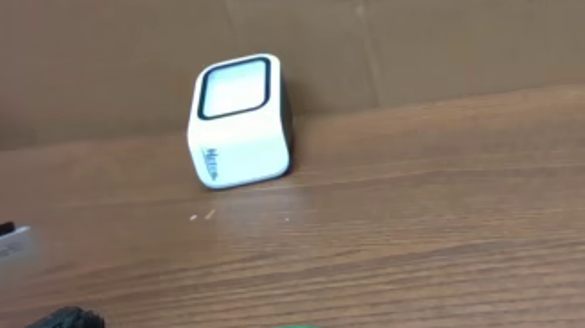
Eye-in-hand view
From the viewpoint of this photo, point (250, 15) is 0.65 m away.
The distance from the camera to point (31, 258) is 0.56 m.
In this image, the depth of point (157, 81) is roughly 0.74 m.
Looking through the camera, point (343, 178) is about 0.53 m away.
